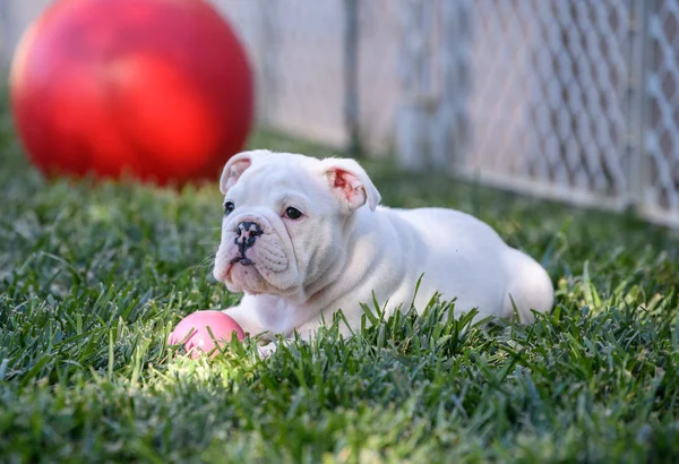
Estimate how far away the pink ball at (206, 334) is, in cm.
257.6
